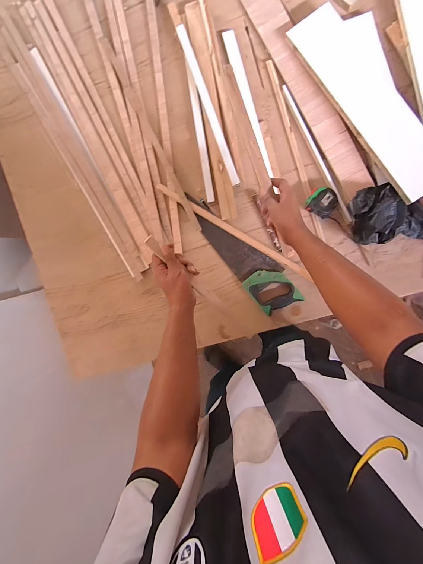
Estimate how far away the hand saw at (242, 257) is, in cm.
69.5
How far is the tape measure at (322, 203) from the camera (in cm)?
65.3
